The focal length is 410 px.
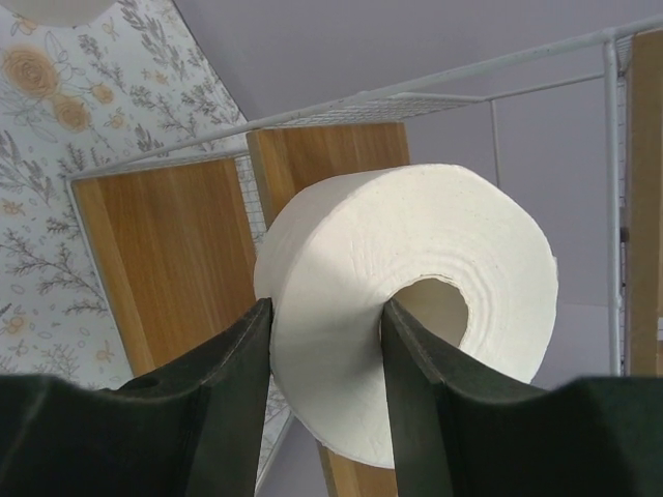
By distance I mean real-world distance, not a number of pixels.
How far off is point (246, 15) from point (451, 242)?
43.0cm

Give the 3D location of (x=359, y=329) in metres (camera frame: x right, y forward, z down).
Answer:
(0.009, 0.134, 0.025)

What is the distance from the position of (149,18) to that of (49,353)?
349 mm

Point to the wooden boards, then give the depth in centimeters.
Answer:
[166, 250], 42.6 centimeters

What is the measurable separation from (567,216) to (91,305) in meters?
0.54

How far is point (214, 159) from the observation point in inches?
18.91

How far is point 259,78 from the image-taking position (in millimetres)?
503

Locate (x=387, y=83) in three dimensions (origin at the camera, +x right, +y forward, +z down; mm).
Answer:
(62, 451, -189)

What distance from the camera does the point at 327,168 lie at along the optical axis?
26.5 centimetres

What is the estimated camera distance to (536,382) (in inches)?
20.72

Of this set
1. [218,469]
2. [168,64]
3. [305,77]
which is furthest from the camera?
[305,77]

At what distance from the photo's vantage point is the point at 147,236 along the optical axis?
0.41 m

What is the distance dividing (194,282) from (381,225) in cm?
36.9

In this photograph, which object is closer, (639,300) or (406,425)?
(406,425)

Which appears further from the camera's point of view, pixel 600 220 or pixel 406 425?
pixel 600 220

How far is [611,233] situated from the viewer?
145 mm

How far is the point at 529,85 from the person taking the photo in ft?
1.32

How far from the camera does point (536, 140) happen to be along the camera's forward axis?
1.461 ft
